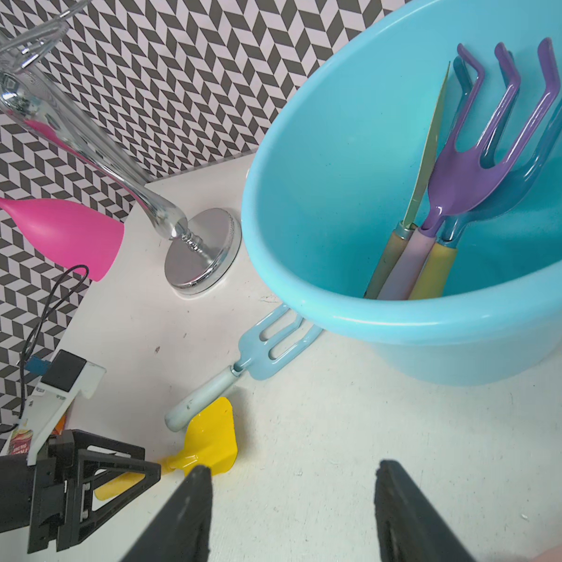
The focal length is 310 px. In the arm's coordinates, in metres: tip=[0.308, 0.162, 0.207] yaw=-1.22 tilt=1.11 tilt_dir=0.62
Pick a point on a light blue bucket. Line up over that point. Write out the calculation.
Light blue bucket: at (433, 321)
Spot straight below the gripper: (405, 499)
Offset right in the image: about 0.049 m
Offset up in the image: about 0.045 m
Image right, in the arm's axes = (cos(yaw), sin(yaw)) = (cos(-1.22), sin(-1.22)) = (0.344, -0.939)
Image up, in the arm's axes = (-sin(yaw), cos(yaw)) = (0.939, 0.344)
Move = offset right * image right + offset up * image up = 0.049 * (0.344, -0.939) + 0.045 * (0.939, 0.344) = (0.059, -0.031) m
New position = tip + move = (0.308, 0.162) + (0.059, -0.031) = (0.367, 0.131) m
Length of the move = sqrt(0.059^2 + (-0.031)^2) = 0.067 m
Already lined up (within 0.02 m)? 0.067 >= 0.02, so no
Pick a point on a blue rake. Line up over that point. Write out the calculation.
Blue rake: at (550, 140)
Spot straight below the gripper: (405, 499)
Offset right in the image: about 0.138 m
Offset up in the image: about 0.164 m
Image right, in the arm's axes = (cos(yaw), sin(yaw)) = (cos(-1.22), sin(-1.22)) = (0.344, -0.939)
Image up, in the arm's axes = (-sin(yaw), cos(yaw)) = (0.939, 0.344)
Move = offset right * image right + offset up * image up = 0.138 * (0.344, -0.939) + 0.164 * (0.939, 0.344) = (0.201, -0.073) m
New position = tip + move = (0.308, 0.162) + (0.201, -0.073) = (0.509, 0.089) m
Length of the move = sqrt(0.201^2 + (-0.073)^2) = 0.214 m
Already lined up (within 0.02 m)? 0.214 >= 0.02, so no
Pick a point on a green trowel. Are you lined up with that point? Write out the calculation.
Green trowel: at (429, 146)
Spot straight below the gripper: (405, 499)
Offset right in the image: about 0.081 m
Offset up in the image: about 0.201 m
Image right, in the arm's axes = (cos(yaw), sin(yaw)) = (cos(-1.22), sin(-1.22)) = (0.344, -0.939)
Image up, in the arm's axes = (-sin(yaw), cos(yaw)) = (0.939, 0.344)
Move = offset right * image right + offset up * image up = 0.081 * (0.344, -0.939) + 0.201 * (0.939, 0.344) = (0.217, -0.007) m
New position = tip + move = (0.308, 0.162) + (0.217, -0.007) = (0.525, 0.155) m
Length of the move = sqrt(0.217^2 + (-0.007)^2) = 0.217 m
Lined up (within 0.02 m)? 0.217 >= 0.02, so no
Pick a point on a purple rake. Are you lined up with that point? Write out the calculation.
Purple rake: at (468, 170)
Spot straight below the gripper: (405, 499)
Offset right in the image: about 0.097 m
Offset up in the image: about 0.176 m
Image right, in the arm's axes = (cos(yaw), sin(yaw)) = (cos(-1.22), sin(-1.22)) = (0.344, -0.939)
Image up, in the arm's axes = (-sin(yaw), cos(yaw)) = (0.939, 0.344)
Move = offset right * image right + offset up * image up = 0.097 * (0.344, -0.939) + 0.176 * (0.939, 0.344) = (0.199, -0.031) m
New position = tip + move = (0.308, 0.162) + (0.199, -0.031) = (0.507, 0.131) m
Length of the move = sqrt(0.199^2 + (-0.031)^2) = 0.201 m
Lined up (within 0.02 m)? 0.201 >= 0.02, so no
